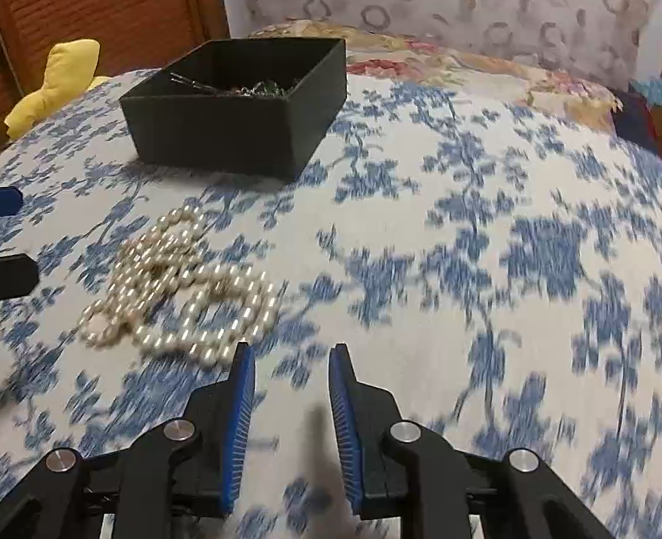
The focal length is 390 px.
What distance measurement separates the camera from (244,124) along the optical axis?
0.213 metres

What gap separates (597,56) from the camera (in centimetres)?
142.7

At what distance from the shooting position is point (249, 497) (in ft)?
0.392

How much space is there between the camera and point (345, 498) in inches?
4.69

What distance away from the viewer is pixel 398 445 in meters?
0.076

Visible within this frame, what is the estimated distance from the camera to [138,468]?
2.44 inches

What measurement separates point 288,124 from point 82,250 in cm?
14.6

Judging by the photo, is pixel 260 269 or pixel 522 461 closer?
pixel 522 461

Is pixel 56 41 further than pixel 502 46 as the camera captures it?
No

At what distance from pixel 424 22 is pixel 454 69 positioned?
3.024ft

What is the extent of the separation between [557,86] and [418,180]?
114.6 centimetres

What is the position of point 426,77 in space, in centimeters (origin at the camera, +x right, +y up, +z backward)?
(29.0, 55.4, -102.5)

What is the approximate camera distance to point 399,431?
8.0 cm

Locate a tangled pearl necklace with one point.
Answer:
(180,289)

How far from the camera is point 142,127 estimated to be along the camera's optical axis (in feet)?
0.767

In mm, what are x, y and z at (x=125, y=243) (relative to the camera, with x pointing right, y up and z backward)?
(-111, 14, -190)

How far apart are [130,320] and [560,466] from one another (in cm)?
19.5

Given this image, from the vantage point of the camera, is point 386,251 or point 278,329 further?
point 386,251
